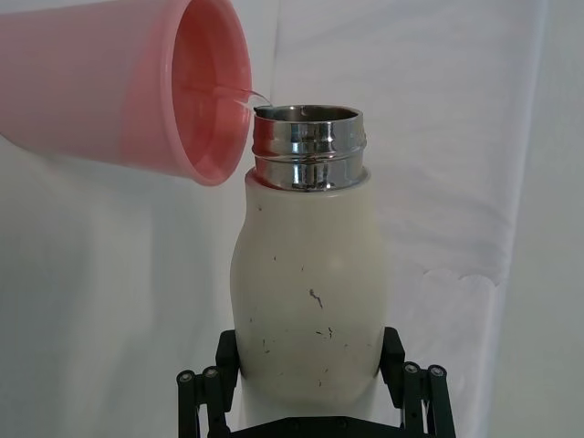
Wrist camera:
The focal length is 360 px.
What's the camera depth reading for the pink cup near (x=138, y=87)? (in centimeters) Format: JSON
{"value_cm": 10.1}
Please report the distance between the lens and the thermos near (x=309, y=290). (in centimeters) Format: JSON
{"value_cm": 12.4}
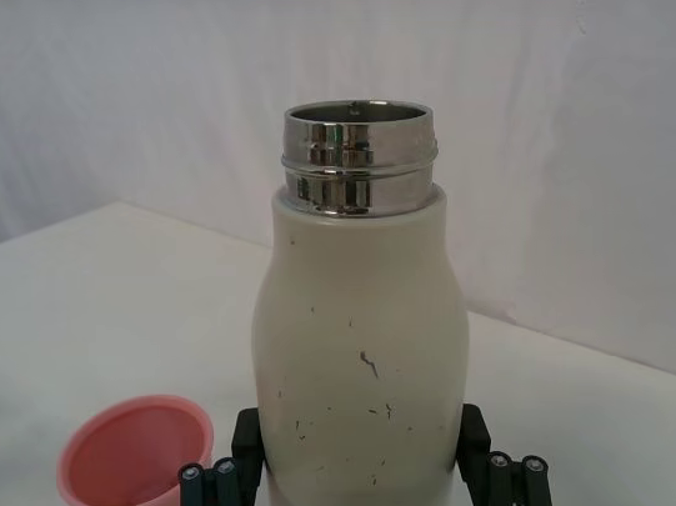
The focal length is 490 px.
What's the camera depth reading for the thermos near (x=359, y=330)? (in centimeters) Format: JSON
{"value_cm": 12.2}
Please report the distance between the lens and the pink cup lid near (x=136, y=461). (in centimeters) Format: JSON
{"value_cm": 25.6}
